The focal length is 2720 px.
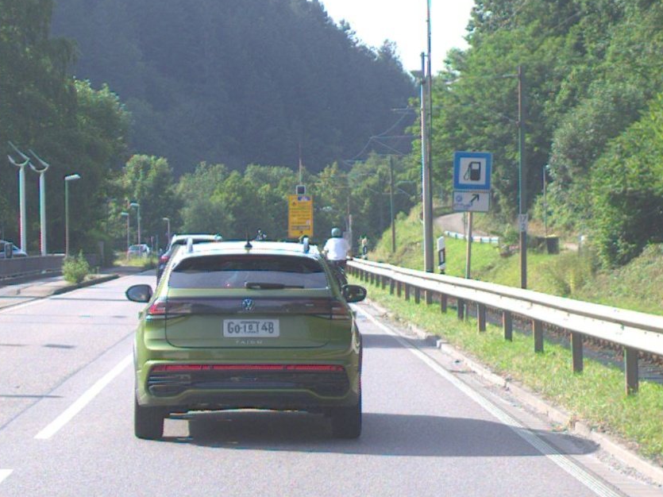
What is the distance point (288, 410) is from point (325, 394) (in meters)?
0.32

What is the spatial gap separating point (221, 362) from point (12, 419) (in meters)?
3.38

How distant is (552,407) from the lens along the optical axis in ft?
79.7

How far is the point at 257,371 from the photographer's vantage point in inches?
757

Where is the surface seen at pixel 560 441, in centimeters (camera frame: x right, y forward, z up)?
(169, 2011, -142)

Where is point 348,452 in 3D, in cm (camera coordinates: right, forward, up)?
(12, 1913, -142)

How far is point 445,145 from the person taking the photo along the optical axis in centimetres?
5133

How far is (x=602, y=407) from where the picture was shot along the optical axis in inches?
871

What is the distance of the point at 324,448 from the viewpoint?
1948 centimetres

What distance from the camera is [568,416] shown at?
23.3m

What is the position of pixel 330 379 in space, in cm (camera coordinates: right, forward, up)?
(-1, 1929, -93)

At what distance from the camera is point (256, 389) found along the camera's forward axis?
1923cm

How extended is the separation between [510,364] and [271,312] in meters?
11.3

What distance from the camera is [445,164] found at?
51274 millimetres

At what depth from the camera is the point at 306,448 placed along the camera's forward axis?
19490 millimetres
